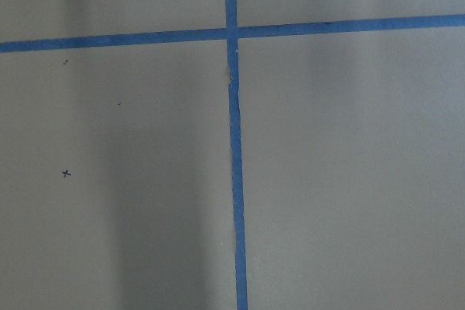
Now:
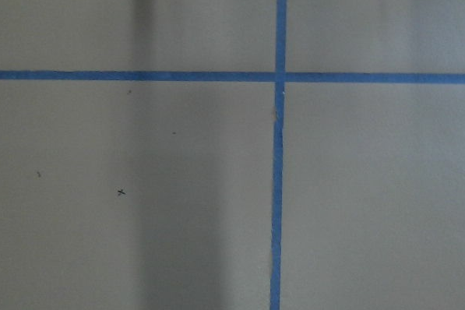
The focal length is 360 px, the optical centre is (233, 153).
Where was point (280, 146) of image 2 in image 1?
[236, 110]
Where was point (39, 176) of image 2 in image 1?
out of view
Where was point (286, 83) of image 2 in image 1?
[239, 40]
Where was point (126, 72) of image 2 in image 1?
[60, 39]
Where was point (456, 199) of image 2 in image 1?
[433, 156]
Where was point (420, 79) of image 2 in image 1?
[389, 24]
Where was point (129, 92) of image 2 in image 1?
[66, 61]
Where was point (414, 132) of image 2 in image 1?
[384, 86]
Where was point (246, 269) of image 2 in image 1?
[209, 247]
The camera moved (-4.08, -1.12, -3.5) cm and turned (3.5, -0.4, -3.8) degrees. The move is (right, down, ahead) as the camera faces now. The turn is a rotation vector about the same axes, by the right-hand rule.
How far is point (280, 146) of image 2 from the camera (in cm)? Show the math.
In image 1: (236, 110)
Lens distortion: small
With the camera's turn undone = (236, 110) rotated by (-3.5, 0.4, 3.8) degrees = (241, 133)
Shift in x = 241 − 280 = -39 px
Pixels from centre = 241 − 233 = 8 px
Depth = (focal length × move right − pixels from centre × move ahead) ÷ shift = (360 × (-4.08) − 8 × (-3.5)) ÷ (-39) = (-1468.8 − (-28)) ÷ (-39) = -1440.8 ÷ (-39) = 36.9 cm
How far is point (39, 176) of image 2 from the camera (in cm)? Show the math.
In image 1: out of view, so can't triangulate
Depth by eye ≈ 39.1 cm
